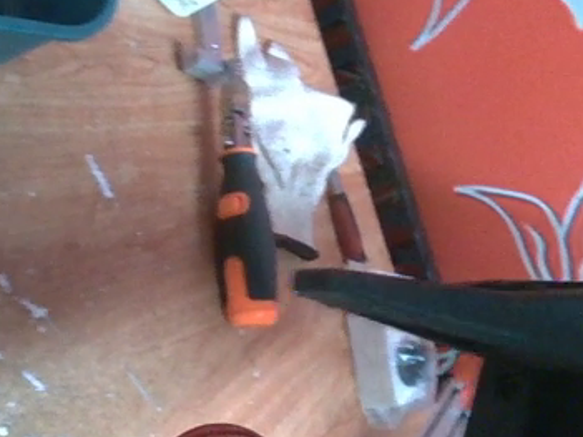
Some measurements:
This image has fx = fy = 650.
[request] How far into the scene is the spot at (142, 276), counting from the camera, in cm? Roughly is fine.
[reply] 36
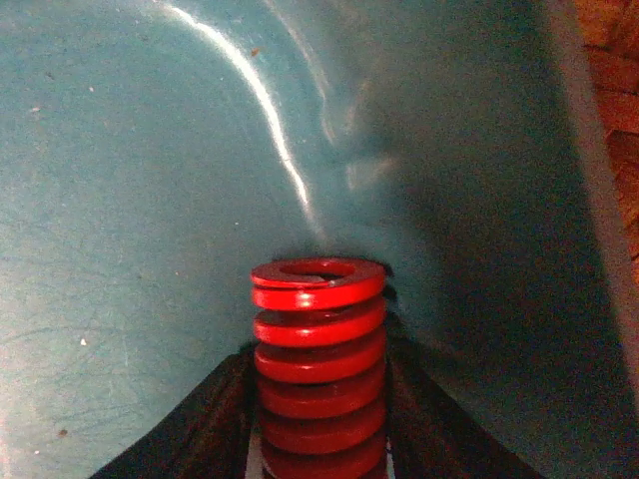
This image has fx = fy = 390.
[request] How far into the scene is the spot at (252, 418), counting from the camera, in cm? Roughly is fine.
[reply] 9
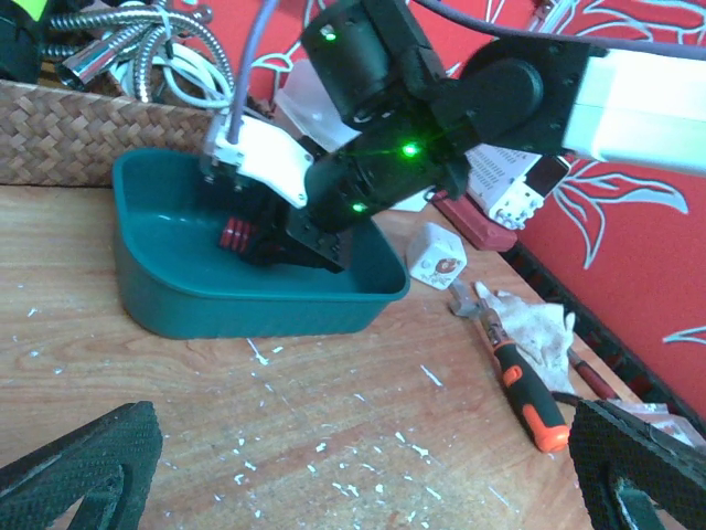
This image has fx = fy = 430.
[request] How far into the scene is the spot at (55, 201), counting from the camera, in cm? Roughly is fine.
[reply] 34
